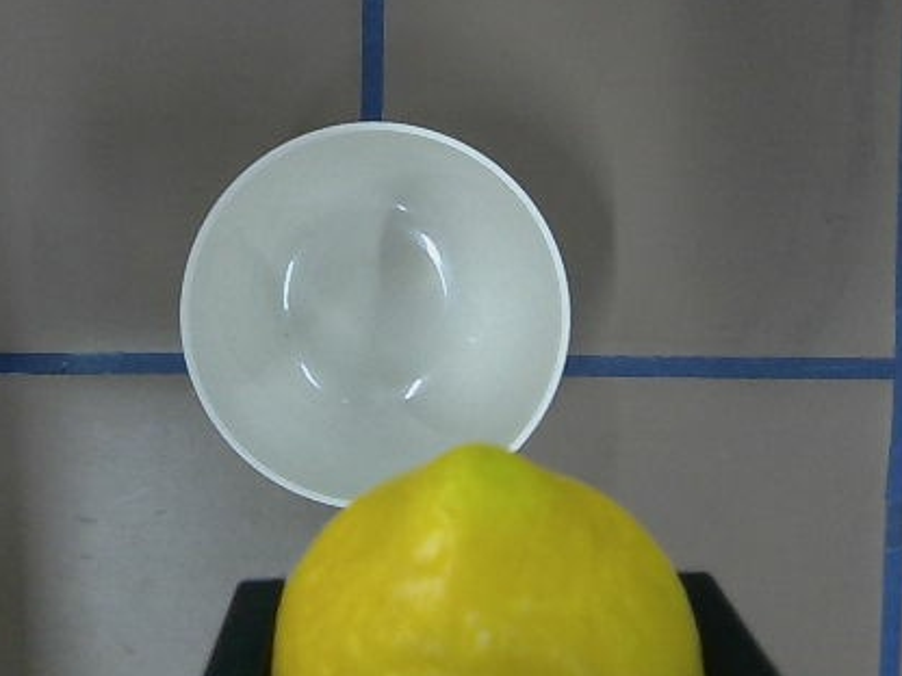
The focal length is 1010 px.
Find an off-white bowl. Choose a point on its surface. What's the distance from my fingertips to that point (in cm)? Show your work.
Where the fingertips would meet: at (471, 627), depth ≈ 16.0 cm
Off-white bowl: at (376, 302), depth ≈ 45.9 cm
Ahead = object depth - fingertip depth = 45.9 - 16.0 = 29.9 cm
Right of the fingertips ≈ -2.1 cm
Down from the fingertips ≈ -4.0 cm
Total distance = sqrt(ahead^2 + right^2 + down^2) = sqrt(29.9^2 + (-2.1)^2 + (-4.0)^2) = 30.2 cm
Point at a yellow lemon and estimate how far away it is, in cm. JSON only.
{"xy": [486, 627], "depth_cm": 13.2}
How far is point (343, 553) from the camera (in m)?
0.151
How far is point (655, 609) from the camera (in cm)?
14.1
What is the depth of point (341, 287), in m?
0.456
